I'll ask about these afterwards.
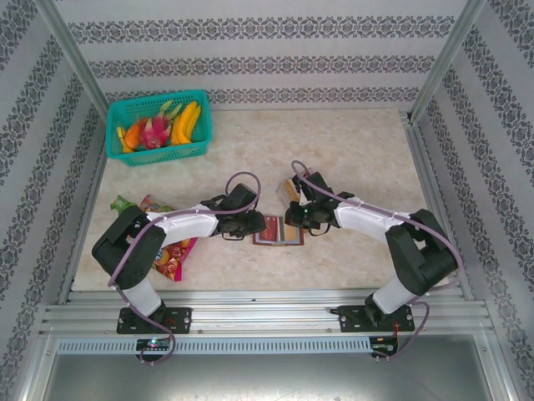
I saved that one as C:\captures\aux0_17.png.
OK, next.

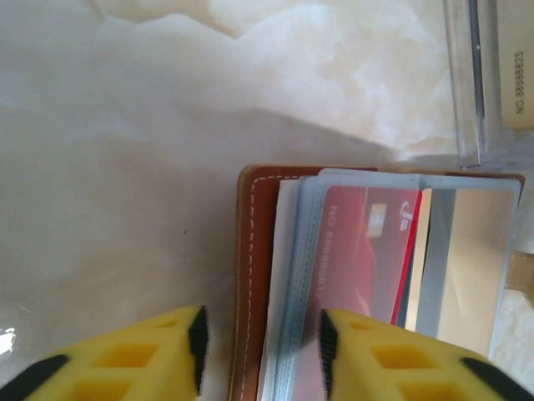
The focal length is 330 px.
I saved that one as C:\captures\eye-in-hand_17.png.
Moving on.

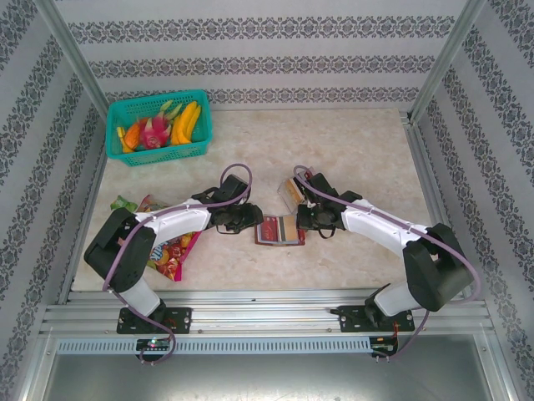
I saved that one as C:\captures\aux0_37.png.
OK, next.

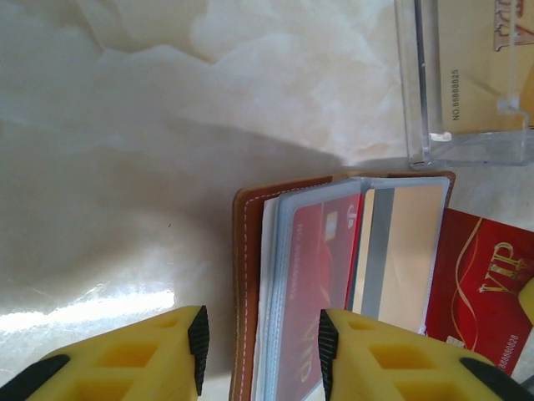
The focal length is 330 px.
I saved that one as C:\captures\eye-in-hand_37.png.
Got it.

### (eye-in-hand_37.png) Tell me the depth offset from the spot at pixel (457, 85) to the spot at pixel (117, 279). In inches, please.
about -1.6 inches

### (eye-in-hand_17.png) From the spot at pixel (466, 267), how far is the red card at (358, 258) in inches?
about 2.7 inches

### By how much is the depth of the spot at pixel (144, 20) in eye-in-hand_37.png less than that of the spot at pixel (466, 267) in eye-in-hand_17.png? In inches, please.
1.6 inches

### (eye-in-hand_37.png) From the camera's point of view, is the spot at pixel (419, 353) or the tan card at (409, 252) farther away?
the tan card at (409, 252)

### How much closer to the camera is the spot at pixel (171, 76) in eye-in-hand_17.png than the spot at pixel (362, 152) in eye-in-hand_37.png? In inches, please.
2.7 inches

